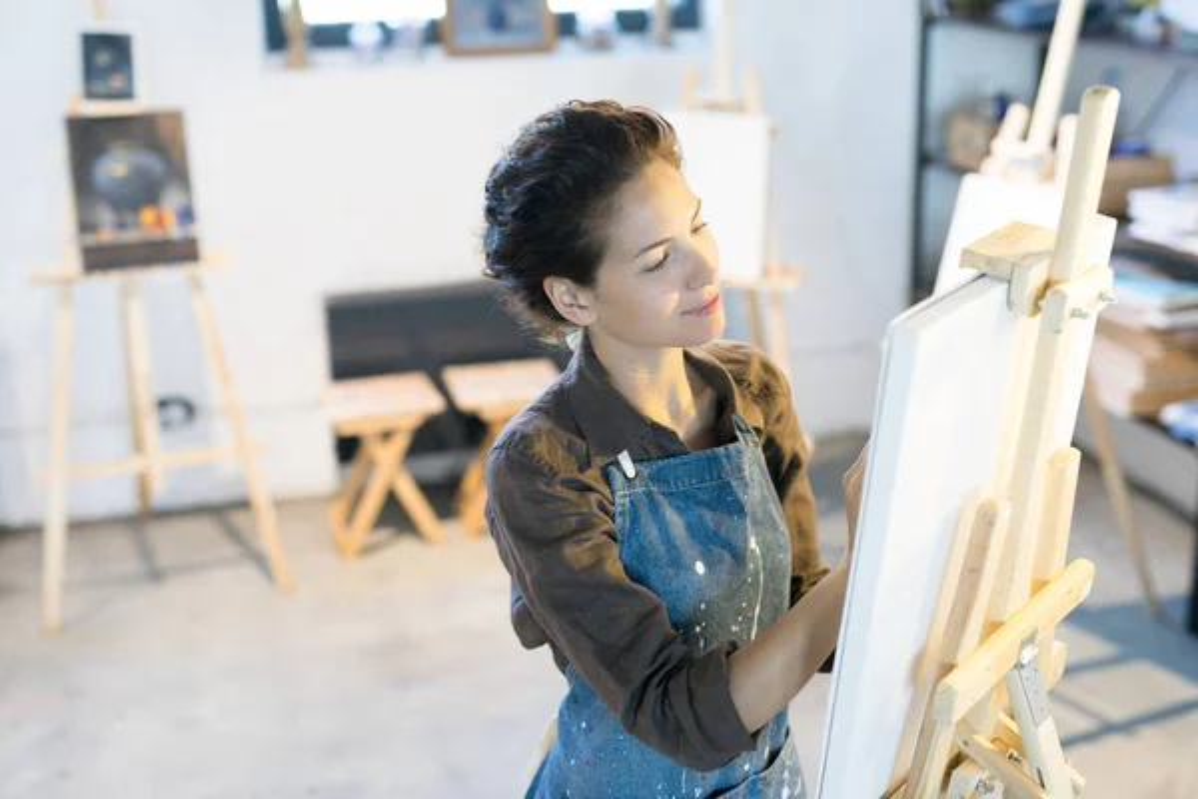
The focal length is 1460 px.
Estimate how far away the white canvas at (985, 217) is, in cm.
248.6
